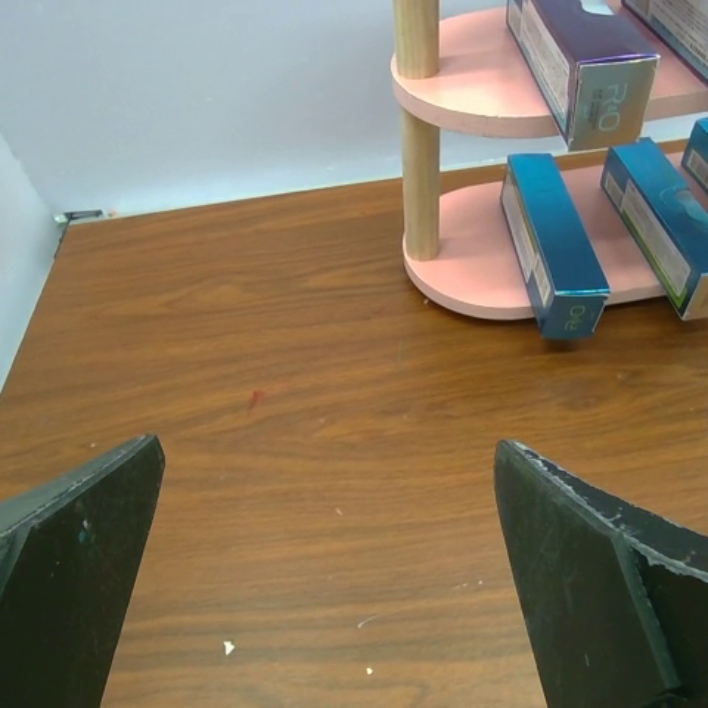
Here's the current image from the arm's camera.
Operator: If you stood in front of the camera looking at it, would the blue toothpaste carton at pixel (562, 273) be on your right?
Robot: no
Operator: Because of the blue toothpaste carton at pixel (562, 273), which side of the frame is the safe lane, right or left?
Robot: left
